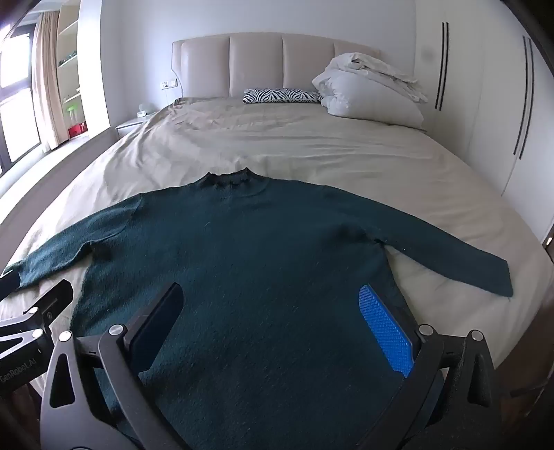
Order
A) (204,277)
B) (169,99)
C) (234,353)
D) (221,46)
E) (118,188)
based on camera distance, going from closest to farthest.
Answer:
(234,353), (204,277), (118,188), (221,46), (169,99)

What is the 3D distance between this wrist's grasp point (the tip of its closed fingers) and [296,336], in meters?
0.134

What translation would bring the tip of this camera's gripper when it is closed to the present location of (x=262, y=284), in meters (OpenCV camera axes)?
(-0.015, 0.044, 0.148)

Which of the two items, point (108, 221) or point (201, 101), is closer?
point (108, 221)

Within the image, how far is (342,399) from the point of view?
0.162m

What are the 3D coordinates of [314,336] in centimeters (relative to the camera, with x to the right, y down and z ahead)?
(4.8, 13.2, 22.2)

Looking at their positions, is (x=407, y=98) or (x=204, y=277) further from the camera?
(x=407, y=98)

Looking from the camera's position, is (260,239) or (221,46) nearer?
(260,239)

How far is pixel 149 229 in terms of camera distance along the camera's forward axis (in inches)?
13.31

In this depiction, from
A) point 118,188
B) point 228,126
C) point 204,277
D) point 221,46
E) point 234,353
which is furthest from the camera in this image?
point 221,46

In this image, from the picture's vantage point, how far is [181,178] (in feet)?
1.626

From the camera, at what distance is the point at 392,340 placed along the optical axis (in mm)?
67

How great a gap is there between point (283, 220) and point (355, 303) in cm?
18.8

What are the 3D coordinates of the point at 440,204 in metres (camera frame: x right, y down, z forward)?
(0.442, -0.049, 0.440)

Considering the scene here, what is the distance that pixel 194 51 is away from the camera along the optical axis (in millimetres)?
1285

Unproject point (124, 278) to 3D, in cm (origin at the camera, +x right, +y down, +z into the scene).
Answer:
(-22.2, 8.1, 25.7)

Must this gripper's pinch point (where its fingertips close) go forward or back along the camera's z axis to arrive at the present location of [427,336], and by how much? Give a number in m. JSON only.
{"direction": "back", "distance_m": 0.074}

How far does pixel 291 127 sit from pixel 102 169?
76.4 centimetres

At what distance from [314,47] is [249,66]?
1.911 feet

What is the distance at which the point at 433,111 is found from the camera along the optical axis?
1421 millimetres

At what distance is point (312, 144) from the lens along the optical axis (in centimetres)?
69.1

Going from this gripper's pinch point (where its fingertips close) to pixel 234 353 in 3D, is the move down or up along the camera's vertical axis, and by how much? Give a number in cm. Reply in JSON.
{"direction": "down", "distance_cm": 10.7}

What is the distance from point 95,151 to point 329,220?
1.849m

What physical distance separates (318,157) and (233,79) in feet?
4.608

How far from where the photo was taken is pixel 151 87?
1.534 metres

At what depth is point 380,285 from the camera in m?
0.275

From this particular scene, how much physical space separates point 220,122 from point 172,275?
0.896 metres
